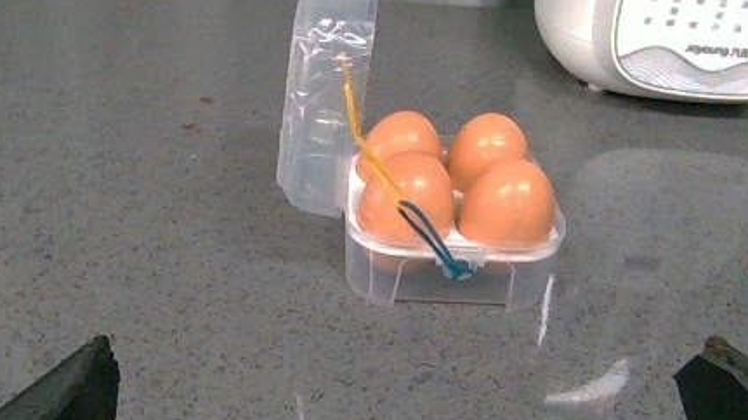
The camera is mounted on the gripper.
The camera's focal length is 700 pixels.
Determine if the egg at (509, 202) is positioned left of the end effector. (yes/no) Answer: no
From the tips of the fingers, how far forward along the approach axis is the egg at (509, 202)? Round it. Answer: 0.18 meters
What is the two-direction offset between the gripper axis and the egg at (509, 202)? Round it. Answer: 0.07 meters to the right / 0.07 meters down
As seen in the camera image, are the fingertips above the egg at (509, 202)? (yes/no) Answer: no
